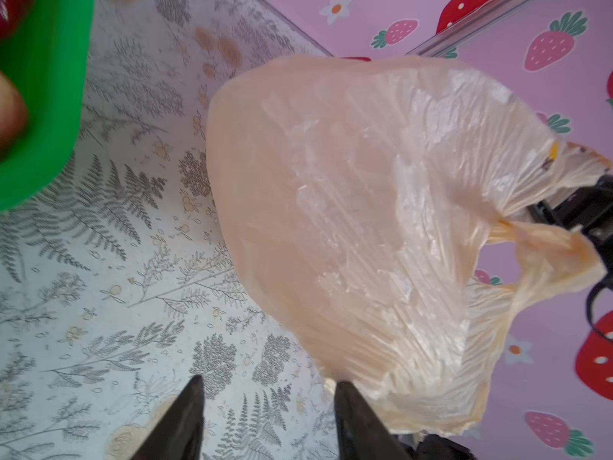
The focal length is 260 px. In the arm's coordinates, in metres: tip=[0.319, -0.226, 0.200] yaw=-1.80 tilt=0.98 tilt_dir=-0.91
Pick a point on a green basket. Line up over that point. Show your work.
Green basket: pixel (52, 119)
Where the gripper would land: (120, 342)
Error right in the picture ≈ -0.072 m
Error up in the picture ≈ 0.123 m
Picture right, in the arm's axes = (cos(yaw), sin(yaw)) = (cos(-1.80), sin(-1.80)) = (-0.227, -0.974)
Picture up, in the arm's axes = (-sin(yaw), cos(yaw)) = (0.974, -0.227)
Move = error right * picture right + error up * picture up = -0.072 * (-0.227, -0.974) + 0.123 * (0.974, -0.227) = (0.136, 0.042) m
Goal = tip + move = (0.319, -0.226) + (0.136, 0.042) = (0.455, -0.184) m
Length of the move = sqrt(0.136^2 + 0.042^2) = 0.142 m
Lined up already (within 0.02 m)? 0.142 >= 0.02, so no
